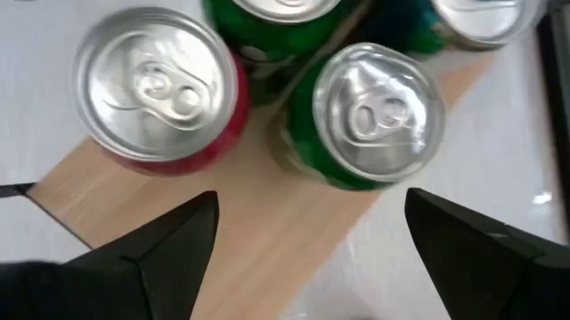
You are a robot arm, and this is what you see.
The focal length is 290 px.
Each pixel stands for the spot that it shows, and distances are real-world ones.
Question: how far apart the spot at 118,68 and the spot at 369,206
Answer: 20.7 cm

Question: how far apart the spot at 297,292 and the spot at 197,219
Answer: 17.7 cm

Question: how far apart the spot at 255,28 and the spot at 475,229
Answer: 10.4 cm

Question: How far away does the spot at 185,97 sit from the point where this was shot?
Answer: 10.2 cm

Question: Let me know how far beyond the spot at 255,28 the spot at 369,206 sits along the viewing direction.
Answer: 12.8 cm

